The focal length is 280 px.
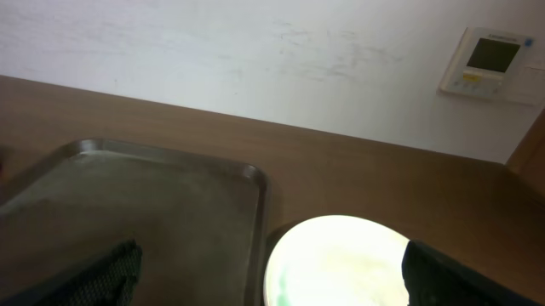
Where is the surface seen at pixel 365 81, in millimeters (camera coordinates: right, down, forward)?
(201, -149, 578)

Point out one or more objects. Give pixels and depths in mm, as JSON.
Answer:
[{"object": "small greenish display", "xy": [493, 53], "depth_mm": 516}]

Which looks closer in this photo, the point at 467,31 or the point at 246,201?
the point at 246,201

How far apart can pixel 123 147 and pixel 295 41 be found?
373 mm

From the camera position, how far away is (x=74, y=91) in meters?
0.597

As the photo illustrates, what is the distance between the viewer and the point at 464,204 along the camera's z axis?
18.30 inches

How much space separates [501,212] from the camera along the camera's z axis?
1.510 ft

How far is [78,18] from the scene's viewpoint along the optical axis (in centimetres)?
54.6

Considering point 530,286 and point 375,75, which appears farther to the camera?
point 375,75

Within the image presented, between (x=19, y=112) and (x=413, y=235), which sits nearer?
(x=413, y=235)

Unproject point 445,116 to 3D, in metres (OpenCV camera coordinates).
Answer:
(0.382, -0.078, 0.596)

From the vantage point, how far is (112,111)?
54.5cm

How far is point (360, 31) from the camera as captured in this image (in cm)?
53.2

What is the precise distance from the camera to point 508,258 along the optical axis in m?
0.366

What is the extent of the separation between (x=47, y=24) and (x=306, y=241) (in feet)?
2.144

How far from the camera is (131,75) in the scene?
596mm

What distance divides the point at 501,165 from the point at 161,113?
77.7 cm

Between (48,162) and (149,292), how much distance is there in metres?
0.253
